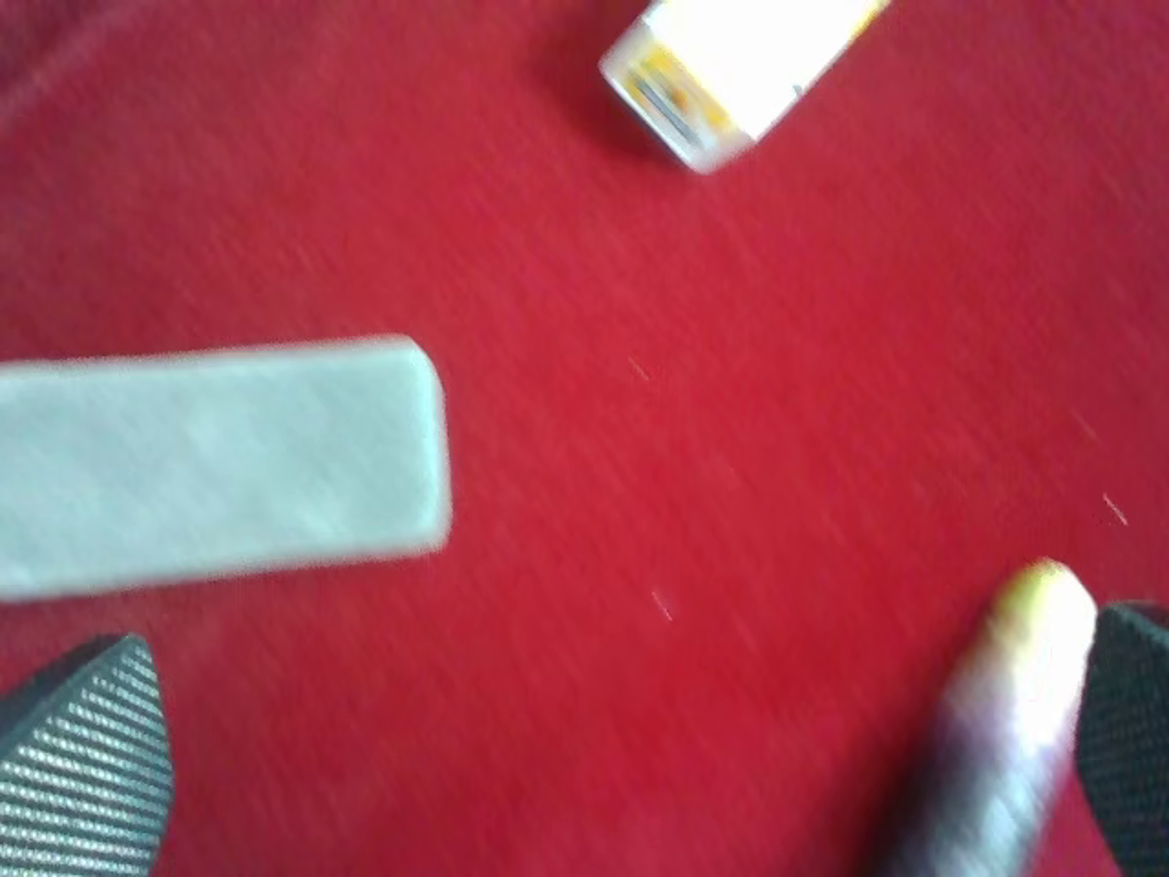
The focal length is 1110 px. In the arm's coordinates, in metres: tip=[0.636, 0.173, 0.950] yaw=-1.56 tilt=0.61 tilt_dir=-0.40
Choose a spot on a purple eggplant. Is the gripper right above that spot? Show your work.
Purple eggplant: at (994, 750)
Where the gripper would land: (410, 647)
Offset right in the picture ≈ 0.172 m
Offset up in the picture ≈ -0.037 m
Picture right, in the arm's axes = (cos(yaw), sin(yaw)) = (cos(-1.56), sin(-1.56)) = (0.011, -1.000)
Picture up, in the arm's axes = (-sin(yaw), cos(yaw)) = (1.000, 0.011)
Move = offset right × picture right + offset up × picture up = 0.172 × (0.011, -1.000) + (-0.037) × (1.000, 0.011) = (-0.035, -0.172) m
New position = tip + move = (0.636, 0.173) + (-0.035, -0.172) = (0.601, 0.001) m
Length of the move = √((-0.035)² + (-0.172)²) = 0.176 m
Lined up (within 0.02 m)? 0.176 ≥ 0.02, so no
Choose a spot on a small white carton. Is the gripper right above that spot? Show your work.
Small white carton: at (729, 73)
Where the gripper would land: (410, 647)
Offset right in the picture ≈ 0.084 m
Offset up in the picture ≈ 0.155 m
Picture right, in the arm's axes = (cos(yaw), sin(yaw)) = (cos(-1.56), sin(-1.56)) = (0.011, -1.000)
Picture up, in the arm's axes = (-sin(yaw), cos(yaw)) = (1.000, 0.011)
Move = offset right × picture right + offset up × picture up = 0.084 × (0.011, -1.000) + 0.155 × (1.000, 0.011) = (0.156, -0.082) m
New position = tip + move = (0.636, 0.173) + (0.156, -0.082) = (0.792, 0.091) m
Length of the move = √(0.156² + (-0.082)²) = 0.176 m
Lined up (within 0.02 m)? 0.176 ≥ 0.02, so no
